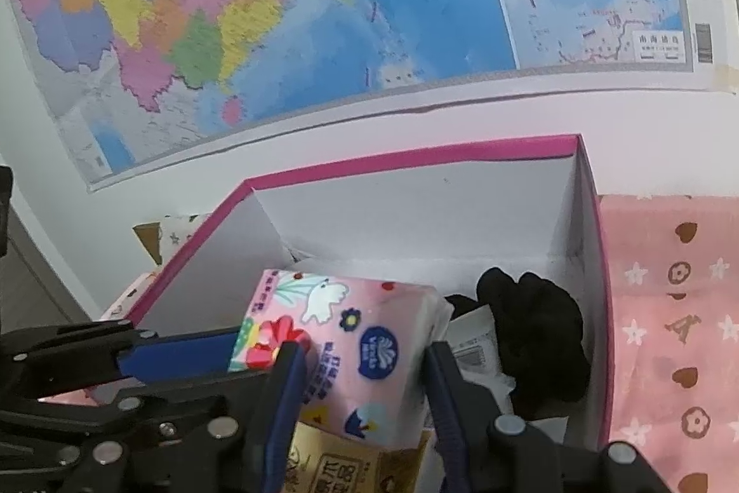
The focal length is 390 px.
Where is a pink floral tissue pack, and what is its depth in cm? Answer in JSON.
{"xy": [351, 345], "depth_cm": 12.1}
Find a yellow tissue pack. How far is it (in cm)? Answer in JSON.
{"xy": [346, 485], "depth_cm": 13.7}
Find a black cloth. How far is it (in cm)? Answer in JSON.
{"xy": [536, 338], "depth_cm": 18.6}
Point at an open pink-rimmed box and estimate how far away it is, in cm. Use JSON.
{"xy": [415, 157], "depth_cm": 27.3}
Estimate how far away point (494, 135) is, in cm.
27.7
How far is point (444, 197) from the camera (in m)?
0.287
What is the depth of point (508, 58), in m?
0.232
